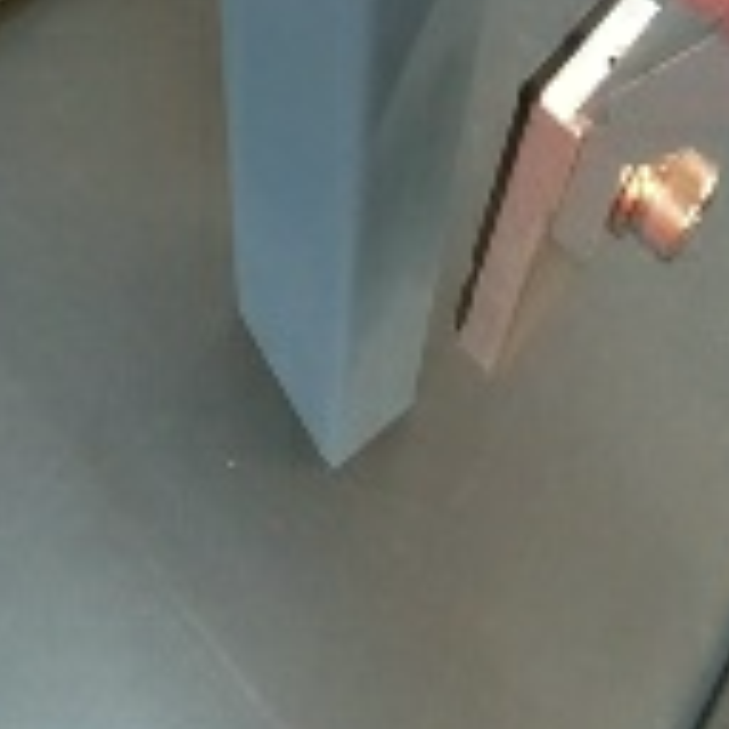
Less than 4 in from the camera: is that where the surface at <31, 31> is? no
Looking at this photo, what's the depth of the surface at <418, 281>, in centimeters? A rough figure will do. 16 cm
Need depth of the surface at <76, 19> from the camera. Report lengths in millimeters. 234 mm
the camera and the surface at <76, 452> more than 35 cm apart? no
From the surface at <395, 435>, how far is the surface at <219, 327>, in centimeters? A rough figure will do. 4 cm
